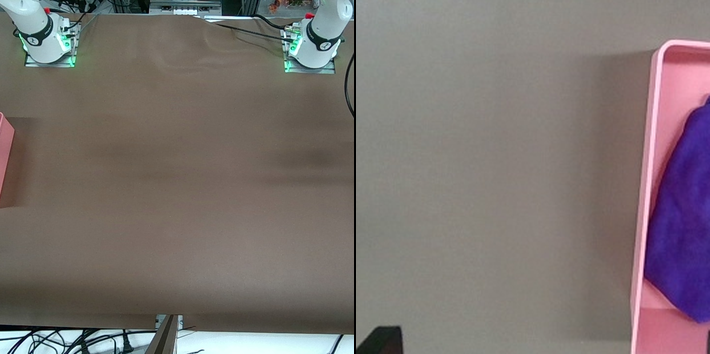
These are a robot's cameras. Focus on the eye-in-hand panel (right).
**If you stretched a string from pixel (x=601, y=132) straight to pixel (x=696, y=304), how long would it be? I need it in inches.**
8.8

**Looking at this photo, what's the depth of pixel (x=393, y=346)? I need it in inches.**
6.0

**what is distance of pixel (x=556, y=179) to the camera
I need it in inches.**
22.6

**what is distance between pixel (x=393, y=296) and pixel (x=556, y=179)
I need it in inches.**
9.3

**What's the distance from my viewpoint to pixel (x=690, y=282)? I need it in inches.**
22.4

**How far from pixel (x=393, y=346) is pixel (x=399, y=304)? I need it in inches.**
19.7

**the depth at pixel (x=393, y=296)? I need it in inches.**
24.7

**Give me the depth of pixel (x=601, y=132). I need it in inches.**
21.9

